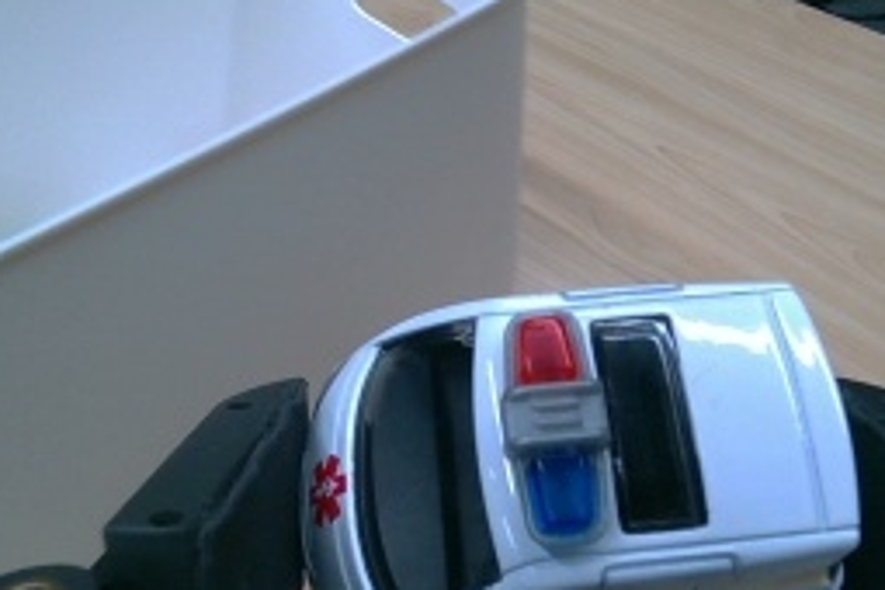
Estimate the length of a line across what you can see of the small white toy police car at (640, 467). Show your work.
Real size: about 6.0 cm
Opposite edges: (304, 524), (844, 433)
Apparent size = sqrt((844 - 304)^2 + (524 - 433)^2) = 548 px
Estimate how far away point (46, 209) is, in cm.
32.3
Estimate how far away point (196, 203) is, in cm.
17.3
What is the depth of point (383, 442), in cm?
8.5
